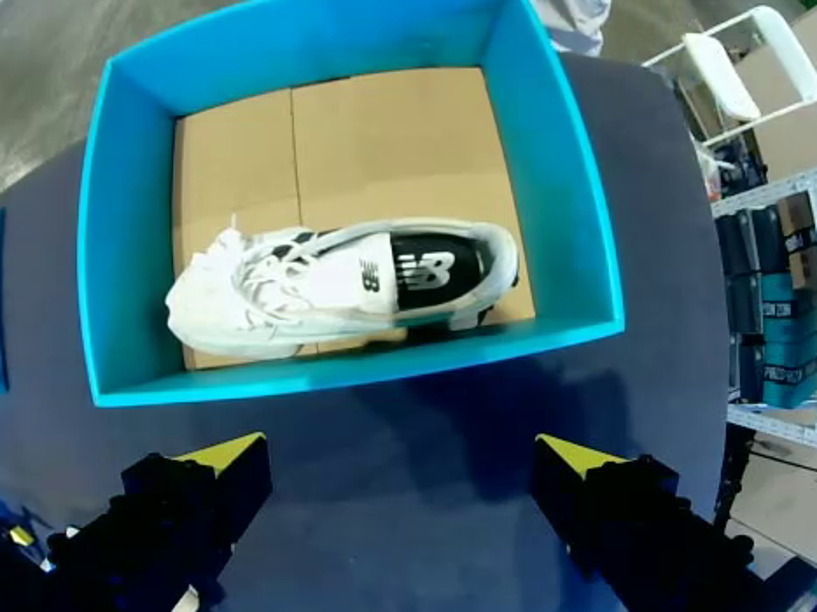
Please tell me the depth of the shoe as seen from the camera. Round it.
25cm
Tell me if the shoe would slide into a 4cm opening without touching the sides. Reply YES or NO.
NO
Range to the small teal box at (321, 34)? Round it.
26cm
